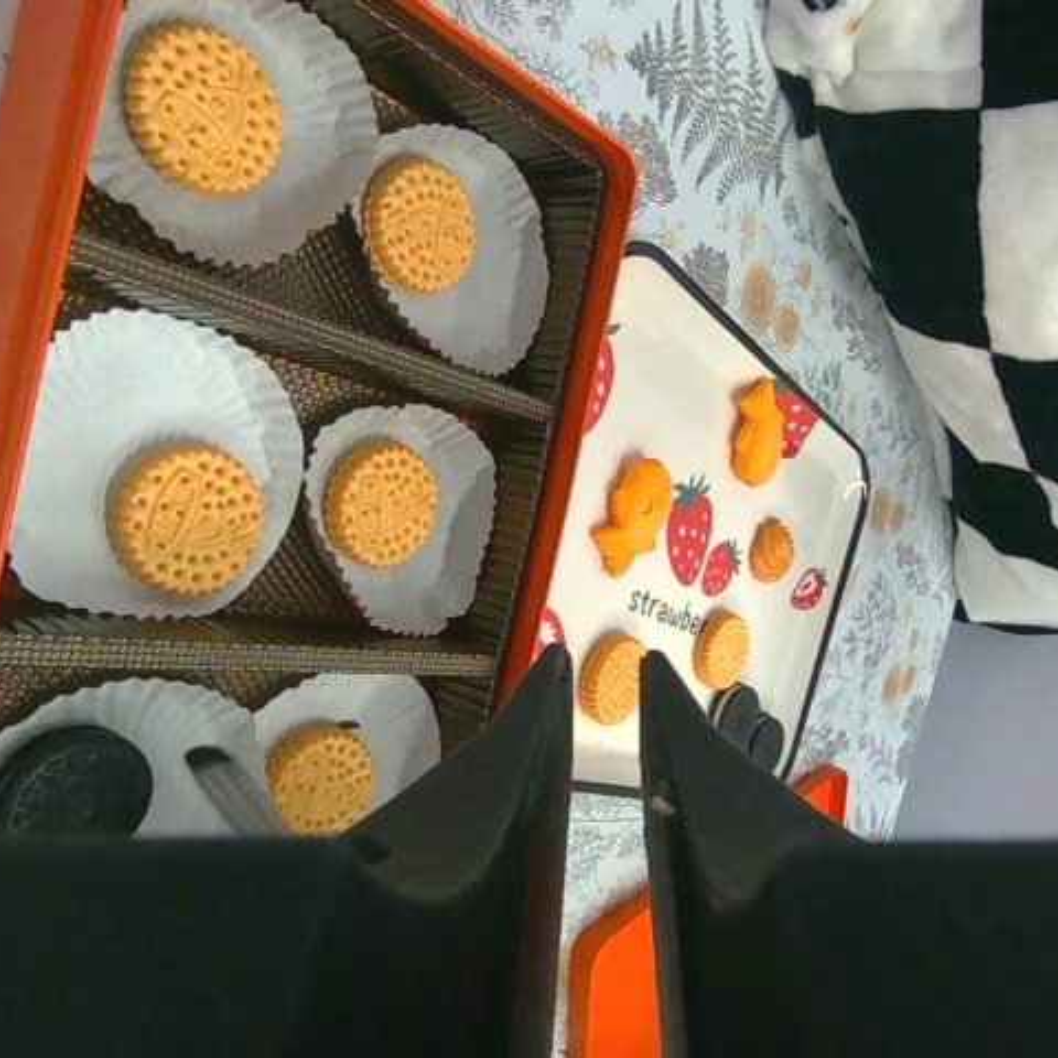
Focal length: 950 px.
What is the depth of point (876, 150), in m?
0.544
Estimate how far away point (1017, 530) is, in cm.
78.8
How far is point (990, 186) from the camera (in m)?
0.513
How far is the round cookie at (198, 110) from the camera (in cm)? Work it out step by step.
Actual size: about 4.6 cm
Opposite edges: (126, 110), (281, 110)
Apparent size = 281 - 126 = 155 px
Distance = focal length * actual size / apparent size = 950 * 4.6 / 155 = 28.2 cm
